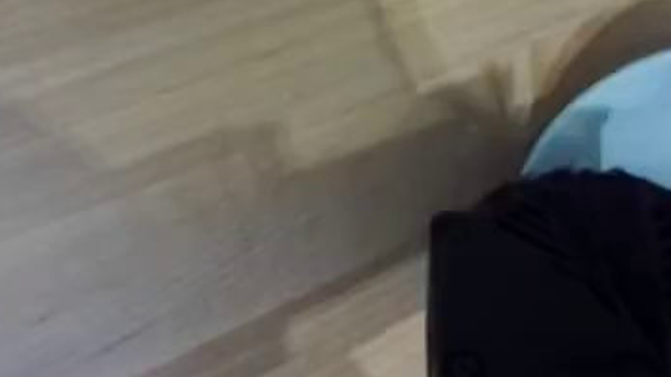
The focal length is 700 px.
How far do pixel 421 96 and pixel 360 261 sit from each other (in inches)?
1.84

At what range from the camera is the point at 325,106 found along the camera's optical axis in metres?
0.157

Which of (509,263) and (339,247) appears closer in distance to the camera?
(509,263)

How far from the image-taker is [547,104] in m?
0.185

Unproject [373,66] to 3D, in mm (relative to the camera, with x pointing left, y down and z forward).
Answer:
(-9, -28, 159)

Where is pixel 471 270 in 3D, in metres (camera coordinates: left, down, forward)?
(-0.029, 0.017, 0.148)

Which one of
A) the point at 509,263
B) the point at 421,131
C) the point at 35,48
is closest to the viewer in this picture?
the point at 35,48

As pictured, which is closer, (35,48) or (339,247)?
(35,48)

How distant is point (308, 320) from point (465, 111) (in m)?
0.068

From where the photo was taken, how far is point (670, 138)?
187 millimetres

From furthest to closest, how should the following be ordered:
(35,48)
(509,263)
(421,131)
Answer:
(421,131), (509,263), (35,48)

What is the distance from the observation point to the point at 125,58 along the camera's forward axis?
5.14 inches

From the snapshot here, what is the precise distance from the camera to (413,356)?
21.7 centimetres

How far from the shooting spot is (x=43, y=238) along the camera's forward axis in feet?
0.456

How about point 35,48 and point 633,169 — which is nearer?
point 35,48

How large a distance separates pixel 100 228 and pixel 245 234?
1.25 inches

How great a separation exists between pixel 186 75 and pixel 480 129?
84 millimetres

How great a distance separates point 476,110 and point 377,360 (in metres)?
0.080

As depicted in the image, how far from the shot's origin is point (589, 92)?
0.189 m

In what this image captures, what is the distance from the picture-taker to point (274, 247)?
0.168 meters

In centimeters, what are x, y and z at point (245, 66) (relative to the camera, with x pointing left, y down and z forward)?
(1.8, -2.5, 14.3)

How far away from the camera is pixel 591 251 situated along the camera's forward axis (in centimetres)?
15.3

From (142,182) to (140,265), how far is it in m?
0.019
